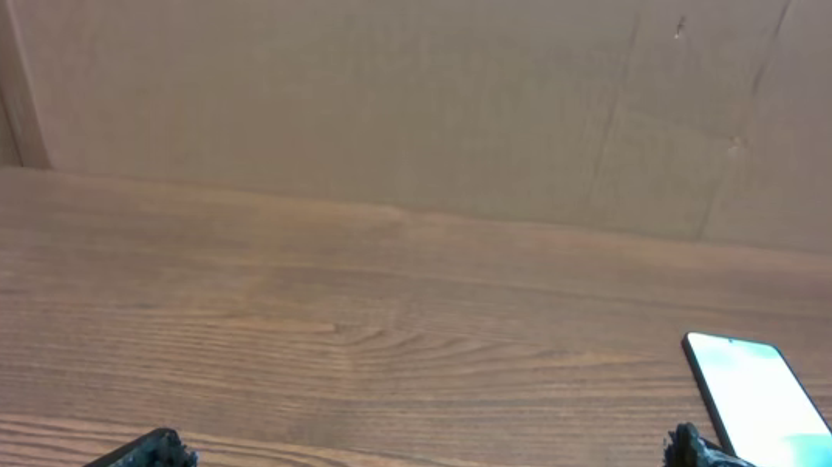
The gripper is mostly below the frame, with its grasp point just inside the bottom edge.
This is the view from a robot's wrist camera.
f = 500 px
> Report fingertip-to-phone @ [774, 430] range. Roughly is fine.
approx 337 mm
